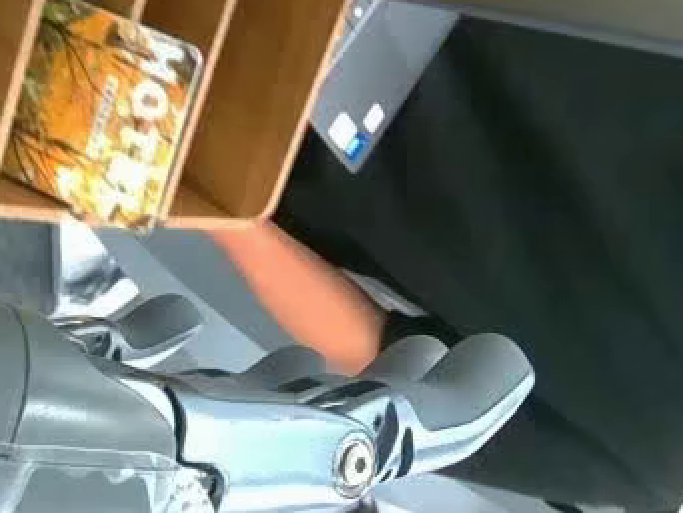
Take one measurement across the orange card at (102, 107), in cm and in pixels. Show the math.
Actual size ≈ 5.5 cm
Opposite edges: (70, 212), (129, 21)
Size in pixels = √((129 - 70)² + (212 - 21)²) = 200 px
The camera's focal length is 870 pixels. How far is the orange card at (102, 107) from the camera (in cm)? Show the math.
Depth = focal length · actual size / size in pixels = 870 · 5.5 / 200 = 23.9 cm
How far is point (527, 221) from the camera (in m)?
0.76
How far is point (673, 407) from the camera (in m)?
0.69
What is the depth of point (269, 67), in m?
0.26
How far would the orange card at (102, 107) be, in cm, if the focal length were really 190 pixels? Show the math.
Depth = focal length · actual size / size in pixels = 190 · 5.5 / 200 = 5.2 cm
